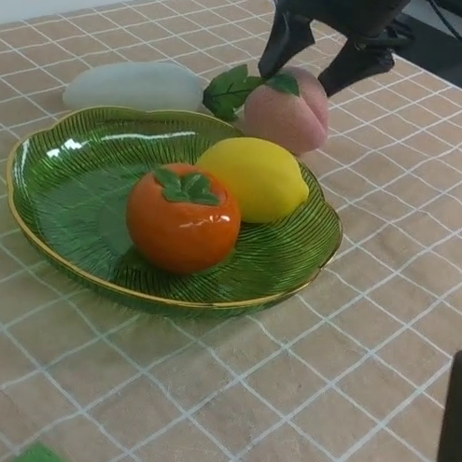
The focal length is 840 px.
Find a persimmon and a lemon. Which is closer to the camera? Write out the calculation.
Persimmon: pixel (182, 206), depth ≈ 56.4 cm
Lemon: pixel (252, 164), depth ≈ 62.8 cm
Comparison: 56.4 < 62.8
Closer: persimmon
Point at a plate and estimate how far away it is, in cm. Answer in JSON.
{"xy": [78, 164], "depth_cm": 67.1}
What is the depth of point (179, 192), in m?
0.573
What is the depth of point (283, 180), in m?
0.631
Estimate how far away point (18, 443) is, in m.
0.469
